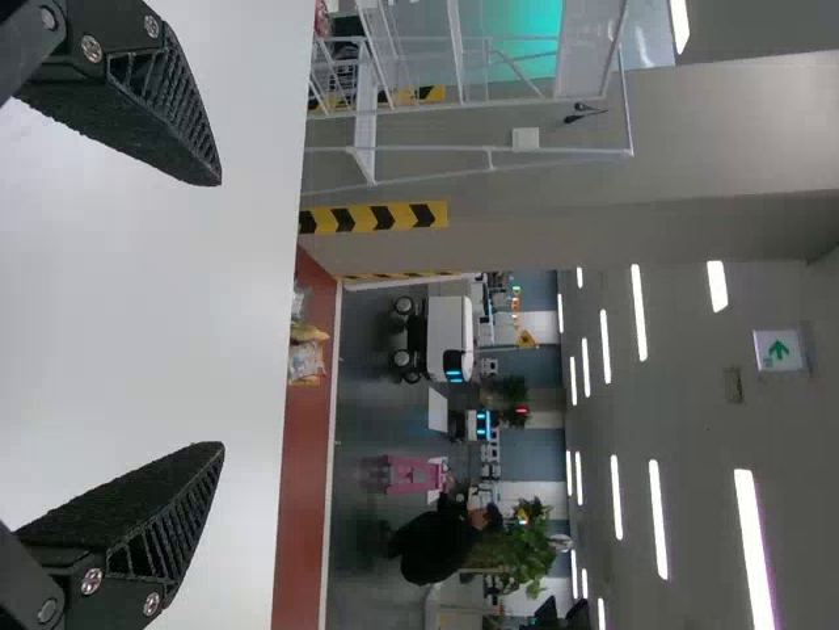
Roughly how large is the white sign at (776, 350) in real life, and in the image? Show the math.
True size ≈ 24.2 cm
Edge pixels: (756, 352), (803, 349)
Apparent size = √((803 − 756)² + (352 − 349)²) = 47 px
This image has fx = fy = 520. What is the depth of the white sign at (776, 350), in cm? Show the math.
Distance = focal length × true size ÷ apparent size = 520 × 24.2 ÷ 47 = 267.7 cm
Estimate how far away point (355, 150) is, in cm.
206.4
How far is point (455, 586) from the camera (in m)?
7.674
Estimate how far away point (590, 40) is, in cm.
165.6
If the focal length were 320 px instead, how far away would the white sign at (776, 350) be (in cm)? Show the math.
Distance = focal length × true size ÷ apparent size = 320 × 24.2 ÷ 47 = 164.8 cm
